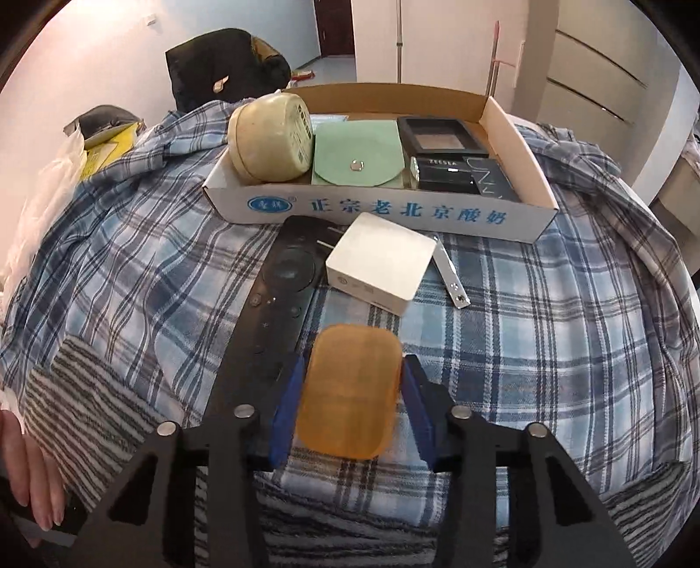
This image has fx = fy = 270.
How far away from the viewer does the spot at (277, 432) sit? Close to 71 millimetres.
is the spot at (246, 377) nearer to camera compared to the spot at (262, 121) yes
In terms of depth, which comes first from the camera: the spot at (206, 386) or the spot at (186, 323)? Looks like the spot at (206, 386).
